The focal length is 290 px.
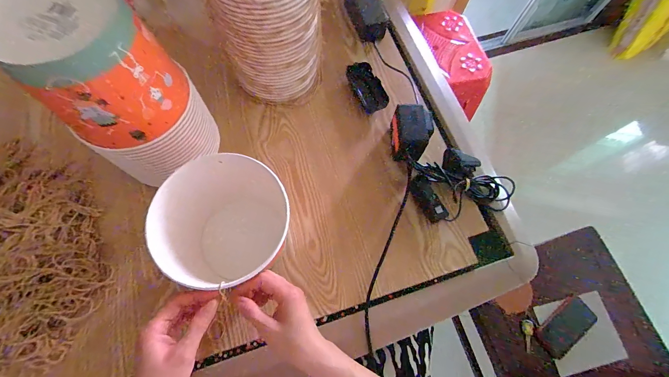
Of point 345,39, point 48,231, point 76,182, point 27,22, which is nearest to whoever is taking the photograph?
point 27,22

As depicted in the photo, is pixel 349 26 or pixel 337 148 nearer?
pixel 337 148

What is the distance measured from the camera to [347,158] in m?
0.531

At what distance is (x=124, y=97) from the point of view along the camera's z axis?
32.1 centimetres

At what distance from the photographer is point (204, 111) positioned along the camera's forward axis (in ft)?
1.599

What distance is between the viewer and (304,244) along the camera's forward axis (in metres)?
0.470

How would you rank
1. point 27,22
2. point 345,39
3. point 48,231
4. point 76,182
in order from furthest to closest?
1. point 345,39
2. point 76,182
3. point 48,231
4. point 27,22

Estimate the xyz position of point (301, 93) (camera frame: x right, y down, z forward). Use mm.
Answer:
(-64, -183, 565)

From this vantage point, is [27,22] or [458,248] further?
[458,248]

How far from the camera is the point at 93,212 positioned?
46.1 centimetres

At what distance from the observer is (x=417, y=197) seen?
1.623 feet

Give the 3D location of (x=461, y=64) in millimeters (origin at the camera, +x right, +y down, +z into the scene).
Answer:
(370, -361, 856)

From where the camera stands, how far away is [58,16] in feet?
0.933

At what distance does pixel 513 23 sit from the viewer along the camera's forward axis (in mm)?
1609

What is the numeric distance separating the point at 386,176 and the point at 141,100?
0.363 meters

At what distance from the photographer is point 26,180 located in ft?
1.503

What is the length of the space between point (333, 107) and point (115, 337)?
1.668ft

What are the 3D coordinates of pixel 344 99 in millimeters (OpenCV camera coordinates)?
(20, -175, 576)

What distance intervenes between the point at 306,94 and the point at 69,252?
0.448 metres

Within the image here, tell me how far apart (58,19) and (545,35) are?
7.157 feet

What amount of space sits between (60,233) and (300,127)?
39.7 cm

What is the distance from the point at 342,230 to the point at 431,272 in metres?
0.154

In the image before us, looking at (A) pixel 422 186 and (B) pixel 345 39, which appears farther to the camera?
(B) pixel 345 39
